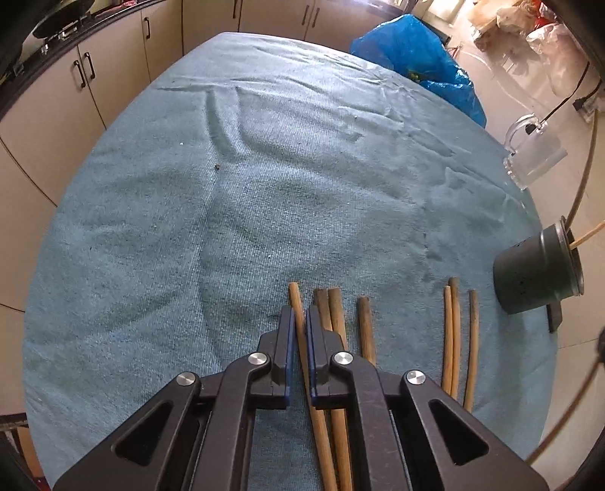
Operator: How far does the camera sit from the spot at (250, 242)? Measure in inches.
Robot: 5.5
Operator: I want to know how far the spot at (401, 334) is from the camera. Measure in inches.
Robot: 5.5
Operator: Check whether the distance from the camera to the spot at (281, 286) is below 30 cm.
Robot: Yes
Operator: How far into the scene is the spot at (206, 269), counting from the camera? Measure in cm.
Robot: 12.7
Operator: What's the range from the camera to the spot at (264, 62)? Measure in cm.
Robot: 22.4
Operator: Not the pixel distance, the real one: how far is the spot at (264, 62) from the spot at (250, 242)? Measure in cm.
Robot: 25.6
